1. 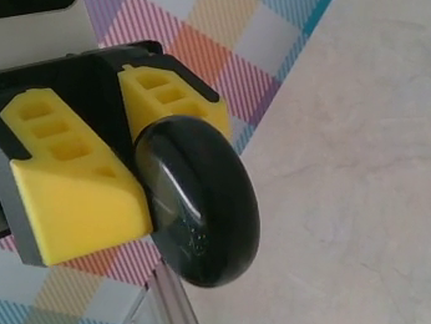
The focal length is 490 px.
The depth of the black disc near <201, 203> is 11.8 centimetres.
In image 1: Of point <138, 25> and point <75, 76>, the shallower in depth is point <75, 76>.
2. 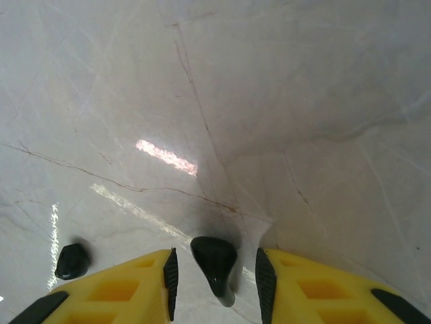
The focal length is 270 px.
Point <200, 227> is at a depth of 9.7 centimetres.
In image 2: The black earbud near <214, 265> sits 9.0 centimetres from the camera.
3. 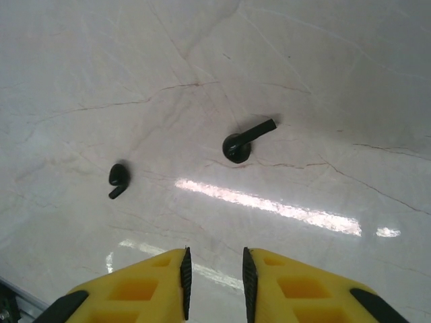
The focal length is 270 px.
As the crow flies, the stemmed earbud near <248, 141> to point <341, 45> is 6.0 centimetres.
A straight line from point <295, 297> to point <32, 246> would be 32.5 centimetres long.
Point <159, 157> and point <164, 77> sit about 5.2 centimetres from each other.
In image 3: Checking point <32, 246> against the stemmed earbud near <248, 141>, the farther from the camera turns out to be point <32, 246>.
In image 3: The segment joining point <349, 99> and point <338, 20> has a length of 3.4 centimetres.
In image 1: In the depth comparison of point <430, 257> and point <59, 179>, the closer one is point <59, 179>.
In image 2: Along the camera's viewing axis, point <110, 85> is 8.8 centimetres out.
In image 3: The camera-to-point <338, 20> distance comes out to 11.4 centimetres.
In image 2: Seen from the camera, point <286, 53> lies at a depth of 6.5 centimetres.
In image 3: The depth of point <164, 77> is 15.9 centimetres.
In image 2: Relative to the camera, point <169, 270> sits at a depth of 8.2 centimetres.
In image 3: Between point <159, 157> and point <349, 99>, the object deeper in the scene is point <159, 157>.
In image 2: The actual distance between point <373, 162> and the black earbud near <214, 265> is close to 5.8 centimetres.
